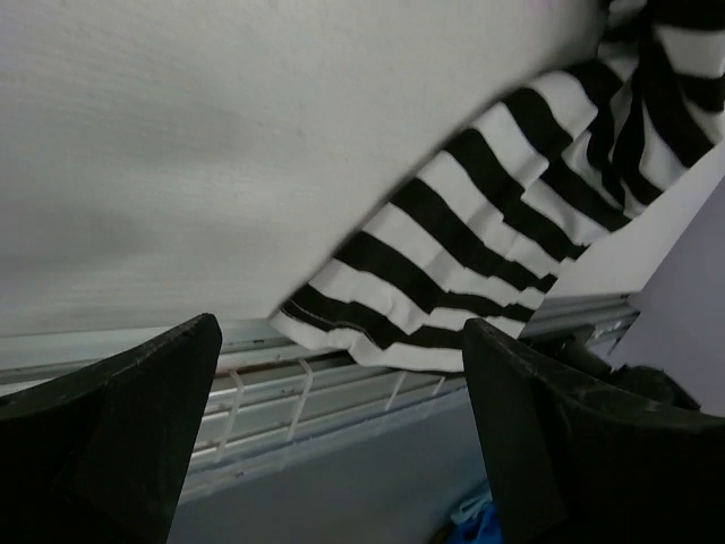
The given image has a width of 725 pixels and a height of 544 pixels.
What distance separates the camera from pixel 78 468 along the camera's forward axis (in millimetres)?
77

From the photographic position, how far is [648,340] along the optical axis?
2.412 feet

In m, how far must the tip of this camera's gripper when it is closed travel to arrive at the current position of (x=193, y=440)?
0.056

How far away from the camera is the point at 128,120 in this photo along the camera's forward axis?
140 mm

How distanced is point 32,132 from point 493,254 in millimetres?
263

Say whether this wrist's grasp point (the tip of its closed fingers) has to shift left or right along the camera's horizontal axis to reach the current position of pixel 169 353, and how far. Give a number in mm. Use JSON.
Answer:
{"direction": "left", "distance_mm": 42}

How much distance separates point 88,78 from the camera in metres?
0.128

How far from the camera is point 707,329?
2.217ft

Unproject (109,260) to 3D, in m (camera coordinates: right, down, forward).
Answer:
(-0.089, -0.006, 0.161)

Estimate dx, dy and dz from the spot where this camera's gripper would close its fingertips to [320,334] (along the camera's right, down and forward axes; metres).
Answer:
(-0.013, 0.015, 0.092)

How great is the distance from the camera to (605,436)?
0.063 m

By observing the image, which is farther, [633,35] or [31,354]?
[633,35]

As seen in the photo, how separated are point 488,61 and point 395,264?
0.114 metres

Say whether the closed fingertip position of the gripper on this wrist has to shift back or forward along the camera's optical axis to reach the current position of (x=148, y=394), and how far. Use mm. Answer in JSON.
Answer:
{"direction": "back", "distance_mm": 47}

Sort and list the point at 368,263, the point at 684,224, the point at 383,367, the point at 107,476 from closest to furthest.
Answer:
the point at 107,476, the point at 368,263, the point at 383,367, the point at 684,224

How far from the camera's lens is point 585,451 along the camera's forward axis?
6.9cm

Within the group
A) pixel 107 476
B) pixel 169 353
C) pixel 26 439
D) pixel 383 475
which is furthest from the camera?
pixel 383 475

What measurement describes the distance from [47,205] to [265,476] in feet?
0.815

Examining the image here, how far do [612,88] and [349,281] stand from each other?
0.599 feet

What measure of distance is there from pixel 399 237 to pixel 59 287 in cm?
15.8

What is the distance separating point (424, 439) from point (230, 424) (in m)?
0.275

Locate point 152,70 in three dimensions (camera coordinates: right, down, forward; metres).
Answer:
(-0.063, -0.064, 0.137)

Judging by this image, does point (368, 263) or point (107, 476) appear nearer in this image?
point (107, 476)

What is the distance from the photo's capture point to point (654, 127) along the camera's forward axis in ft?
0.770

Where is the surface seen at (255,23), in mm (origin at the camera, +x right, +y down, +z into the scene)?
(-33, -84, 147)

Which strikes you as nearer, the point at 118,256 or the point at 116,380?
the point at 116,380

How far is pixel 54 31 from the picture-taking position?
118 mm
